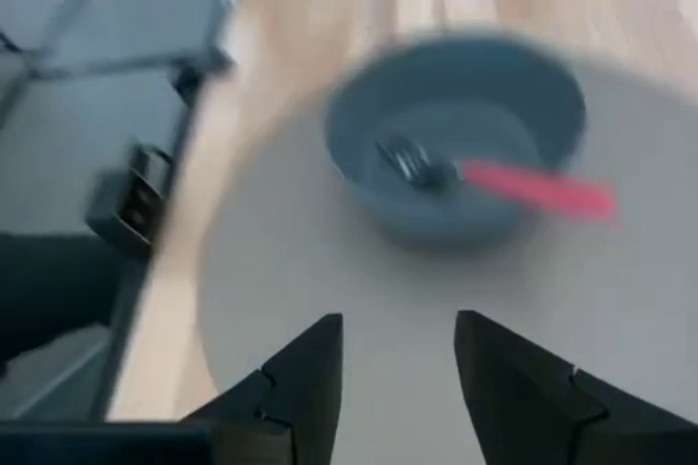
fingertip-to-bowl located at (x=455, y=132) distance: 27.5 cm
